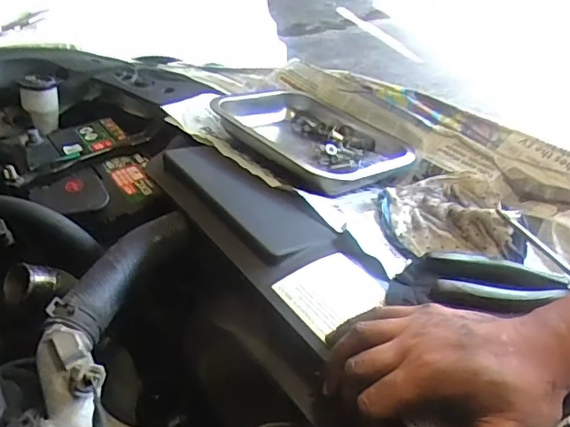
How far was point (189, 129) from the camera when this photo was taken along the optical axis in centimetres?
70.3

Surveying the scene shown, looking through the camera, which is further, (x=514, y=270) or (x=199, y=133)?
(x=199, y=133)

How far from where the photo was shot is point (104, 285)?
0.508 meters

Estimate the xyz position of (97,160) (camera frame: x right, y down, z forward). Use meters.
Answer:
(-0.278, -0.079, 0.768)

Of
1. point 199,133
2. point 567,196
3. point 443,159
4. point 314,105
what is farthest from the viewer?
point 314,105

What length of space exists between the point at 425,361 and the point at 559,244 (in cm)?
28.6

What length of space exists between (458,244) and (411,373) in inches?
8.54

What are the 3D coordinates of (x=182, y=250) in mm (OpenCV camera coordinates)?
(-119, 43, 593)

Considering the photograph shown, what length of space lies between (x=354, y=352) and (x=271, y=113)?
0.483 meters

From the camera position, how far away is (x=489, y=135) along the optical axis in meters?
0.630

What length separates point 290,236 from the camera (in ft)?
1.615

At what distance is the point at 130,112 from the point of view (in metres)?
0.870

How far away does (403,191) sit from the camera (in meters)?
0.601

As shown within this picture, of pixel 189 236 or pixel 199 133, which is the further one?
pixel 199 133

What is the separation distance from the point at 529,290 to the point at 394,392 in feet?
0.603

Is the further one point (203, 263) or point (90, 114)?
point (90, 114)

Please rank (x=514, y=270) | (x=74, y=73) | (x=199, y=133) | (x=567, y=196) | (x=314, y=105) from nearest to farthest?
1. (x=514, y=270)
2. (x=567, y=196)
3. (x=199, y=133)
4. (x=314, y=105)
5. (x=74, y=73)

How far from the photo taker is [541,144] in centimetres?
59.3

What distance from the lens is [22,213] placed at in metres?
0.569

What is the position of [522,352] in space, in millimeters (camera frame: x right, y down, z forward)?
(154, 90, 323)

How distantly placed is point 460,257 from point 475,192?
152mm

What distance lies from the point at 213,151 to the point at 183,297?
190 mm

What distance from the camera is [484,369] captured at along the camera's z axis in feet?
1.019
